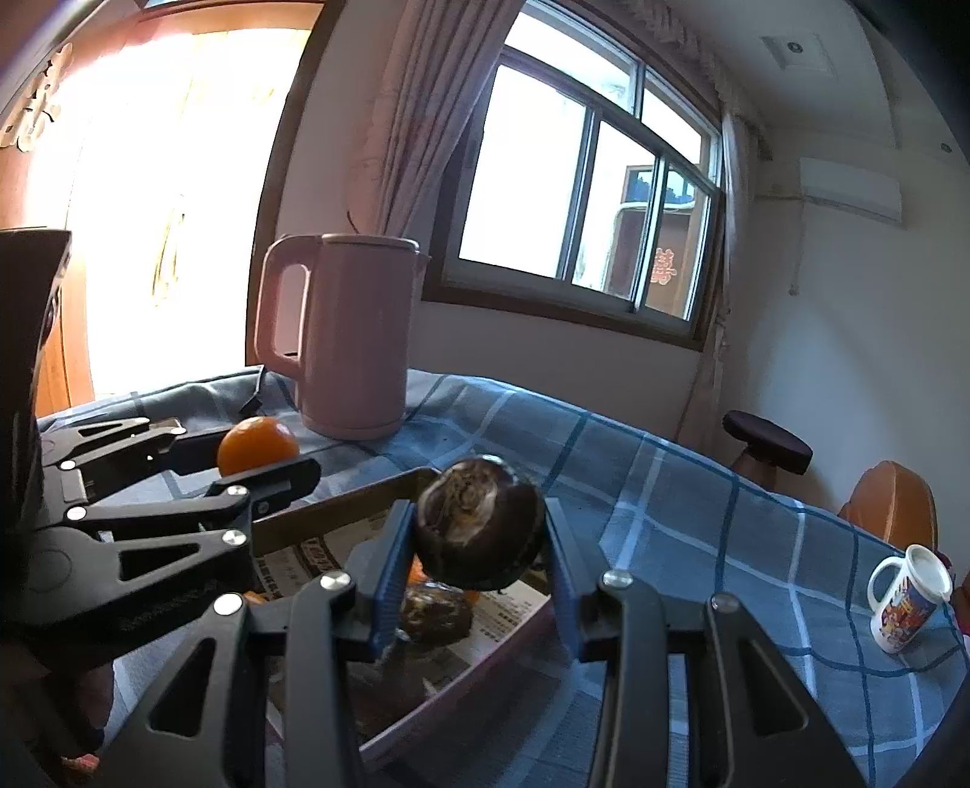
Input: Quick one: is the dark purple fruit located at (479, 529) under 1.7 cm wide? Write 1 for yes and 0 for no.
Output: 0
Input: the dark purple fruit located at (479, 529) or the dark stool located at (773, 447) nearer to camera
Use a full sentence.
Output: For the dark purple fruit located at (479, 529) versus the dark stool located at (773, 447), closer to the camera is the dark purple fruit.
